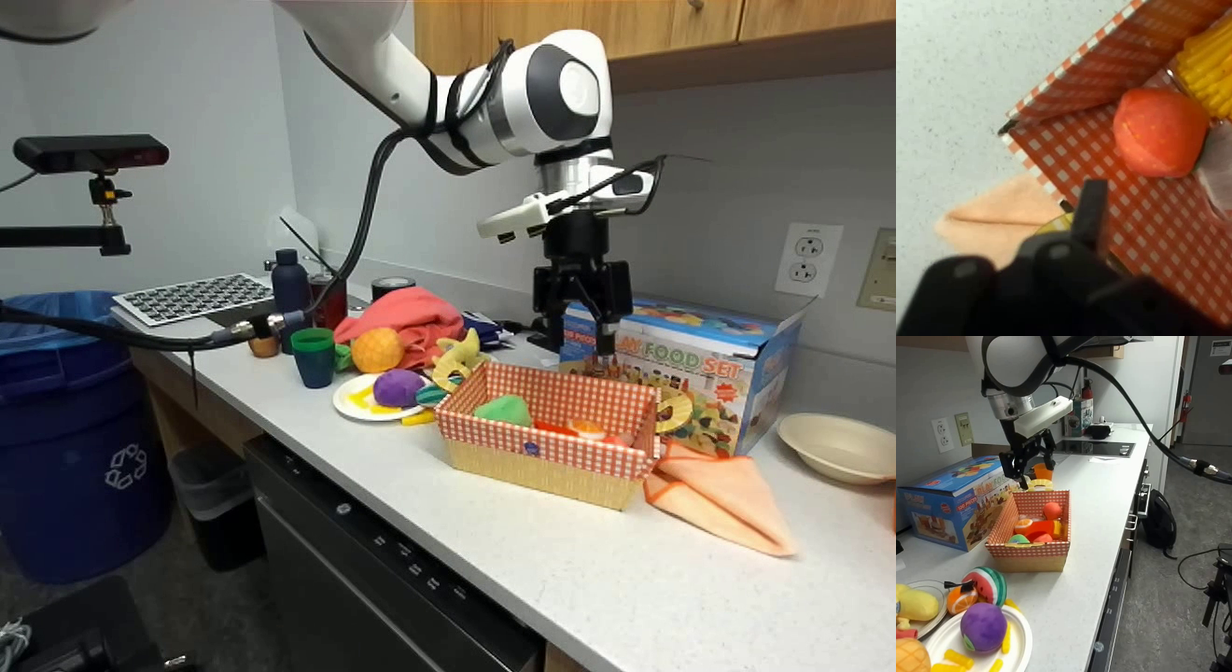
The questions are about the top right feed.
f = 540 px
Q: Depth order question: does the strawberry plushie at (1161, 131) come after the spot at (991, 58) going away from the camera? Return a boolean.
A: False
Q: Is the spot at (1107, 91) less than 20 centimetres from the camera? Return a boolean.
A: False
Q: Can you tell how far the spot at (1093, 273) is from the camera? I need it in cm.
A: 11.0 centimetres.
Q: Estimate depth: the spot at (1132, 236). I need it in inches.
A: 11.2 inches.
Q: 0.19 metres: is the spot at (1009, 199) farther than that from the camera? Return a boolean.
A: True
